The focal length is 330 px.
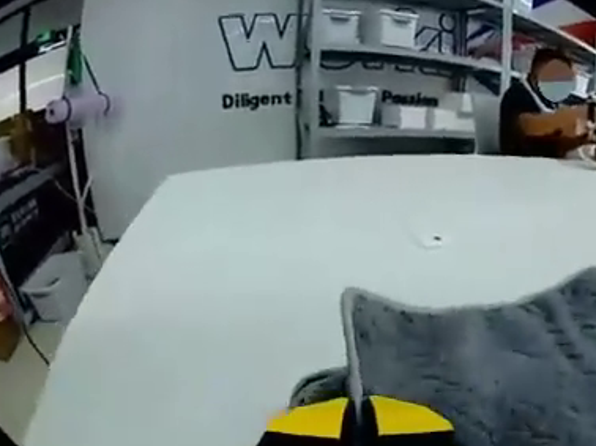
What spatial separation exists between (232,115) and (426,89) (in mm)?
1672

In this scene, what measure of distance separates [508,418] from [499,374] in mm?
41

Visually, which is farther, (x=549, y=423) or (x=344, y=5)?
(x=344, y=5)

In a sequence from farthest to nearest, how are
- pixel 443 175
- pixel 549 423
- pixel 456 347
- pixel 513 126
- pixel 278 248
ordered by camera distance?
pixel 513 126
pixel 443 175
pixel 278 248
pixel 456 347
pixel 549 423

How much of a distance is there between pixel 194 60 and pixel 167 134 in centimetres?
58.0

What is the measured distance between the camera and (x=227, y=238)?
1.597 feet

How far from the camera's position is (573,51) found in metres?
2.40

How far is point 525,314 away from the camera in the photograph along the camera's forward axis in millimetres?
227

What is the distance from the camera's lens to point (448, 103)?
228.8cm

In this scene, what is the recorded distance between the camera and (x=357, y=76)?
250.5cm

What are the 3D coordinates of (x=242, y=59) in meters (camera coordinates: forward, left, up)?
(2.294, 0.474, 1.229)

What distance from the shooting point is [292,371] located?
9.64 inches

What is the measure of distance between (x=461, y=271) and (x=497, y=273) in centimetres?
4.7

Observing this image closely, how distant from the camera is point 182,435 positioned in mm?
190

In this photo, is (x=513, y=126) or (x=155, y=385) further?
(x=513, y=126)

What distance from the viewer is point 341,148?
8.559 feet

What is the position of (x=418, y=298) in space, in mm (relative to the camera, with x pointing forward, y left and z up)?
(317, -121, -77)

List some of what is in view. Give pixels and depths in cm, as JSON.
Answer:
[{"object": "broad white table", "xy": [223, 338], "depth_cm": 28.7}, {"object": "dark shirt", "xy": [514, 114], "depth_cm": 129.4}, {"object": "grey textured towel", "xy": [554, 369], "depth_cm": 16.4}]
